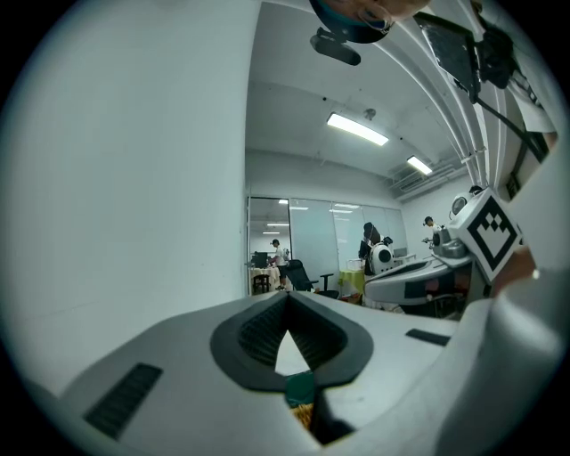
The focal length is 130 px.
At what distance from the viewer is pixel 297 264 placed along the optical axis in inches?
83.45

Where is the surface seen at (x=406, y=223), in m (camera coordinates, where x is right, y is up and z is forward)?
(3.452, 0.108, 3.082)

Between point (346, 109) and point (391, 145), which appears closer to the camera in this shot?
point (346, 109)

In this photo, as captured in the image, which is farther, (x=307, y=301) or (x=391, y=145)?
(x=391, y=145)

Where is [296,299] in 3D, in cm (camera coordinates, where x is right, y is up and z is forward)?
(0.8, -5.6, 9.5)

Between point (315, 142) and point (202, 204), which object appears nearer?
point (202, 204)

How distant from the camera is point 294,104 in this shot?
1.476m

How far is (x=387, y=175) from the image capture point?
2.890m

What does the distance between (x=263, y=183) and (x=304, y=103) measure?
1430mm

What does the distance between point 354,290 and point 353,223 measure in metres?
1.385

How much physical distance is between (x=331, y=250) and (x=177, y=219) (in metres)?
2.599

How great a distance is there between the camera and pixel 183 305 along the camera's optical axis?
20.1 centimetres

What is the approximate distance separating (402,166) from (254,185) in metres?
3.413

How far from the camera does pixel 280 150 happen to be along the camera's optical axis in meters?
2.356

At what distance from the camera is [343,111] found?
59.72 inches

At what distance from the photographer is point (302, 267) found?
212.5 cm

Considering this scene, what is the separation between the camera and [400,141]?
180.6 centimetres
